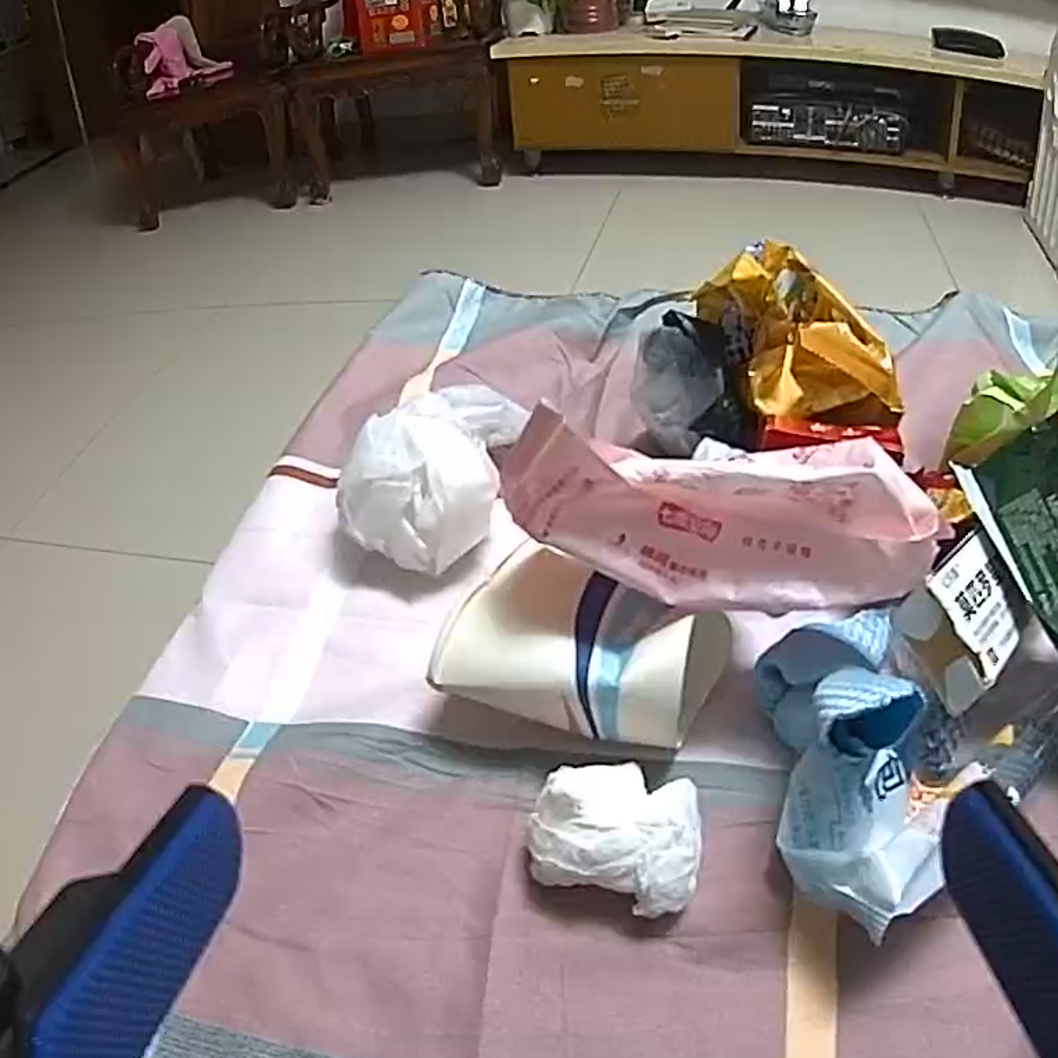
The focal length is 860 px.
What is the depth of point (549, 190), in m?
2.110
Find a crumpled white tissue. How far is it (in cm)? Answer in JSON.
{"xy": [619, 839], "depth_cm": 23.4}
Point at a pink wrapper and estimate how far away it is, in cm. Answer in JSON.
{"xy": [720, 520], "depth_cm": 26.5}
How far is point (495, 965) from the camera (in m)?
0.236
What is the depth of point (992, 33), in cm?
202.0
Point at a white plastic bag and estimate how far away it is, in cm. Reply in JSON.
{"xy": [415, 486], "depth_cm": 34.7}
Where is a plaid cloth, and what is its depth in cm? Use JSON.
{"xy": [484, 1047], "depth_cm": 21.6}
